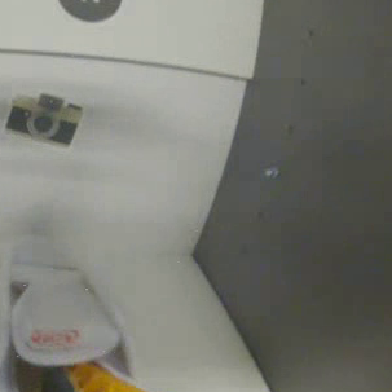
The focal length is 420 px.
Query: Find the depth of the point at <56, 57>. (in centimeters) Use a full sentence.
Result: Looking through the camera, the point at <56, 57> is about 20.9 cm away.
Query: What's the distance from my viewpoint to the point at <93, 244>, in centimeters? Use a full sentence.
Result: The point at <93, 244> lies at roughly 28.3 cm from the camera.
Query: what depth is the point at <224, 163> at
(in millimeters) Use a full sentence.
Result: The point at <224, 163> sits 301 mm from the camera.
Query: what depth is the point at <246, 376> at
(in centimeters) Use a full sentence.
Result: The distance between the lens and the point at <246, 376> is 22.9 cm.
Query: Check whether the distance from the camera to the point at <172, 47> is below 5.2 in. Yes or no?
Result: No
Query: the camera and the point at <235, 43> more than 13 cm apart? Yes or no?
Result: Yes
